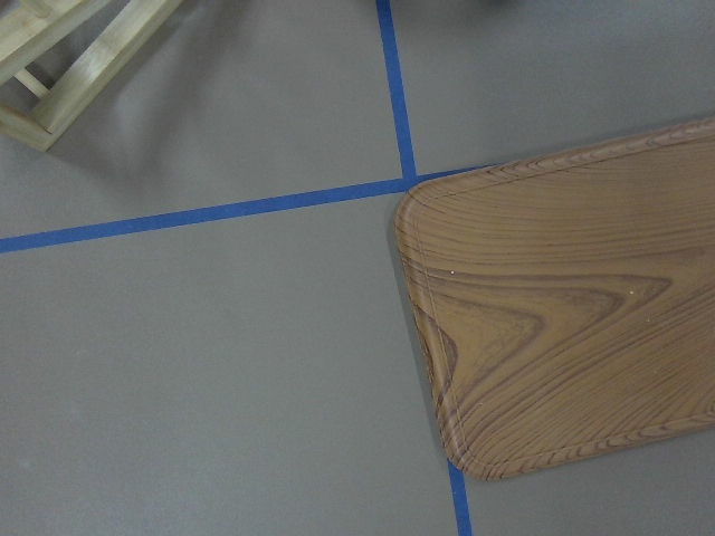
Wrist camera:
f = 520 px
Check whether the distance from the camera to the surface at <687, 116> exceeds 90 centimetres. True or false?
False.
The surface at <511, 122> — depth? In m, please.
0.38 metres.
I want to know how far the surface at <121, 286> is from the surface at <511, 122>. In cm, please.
30 centimetres.
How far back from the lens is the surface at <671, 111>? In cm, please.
38 centimetres.
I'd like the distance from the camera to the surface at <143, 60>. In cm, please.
37 centimetres.
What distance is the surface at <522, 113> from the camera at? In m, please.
0.38 metres.
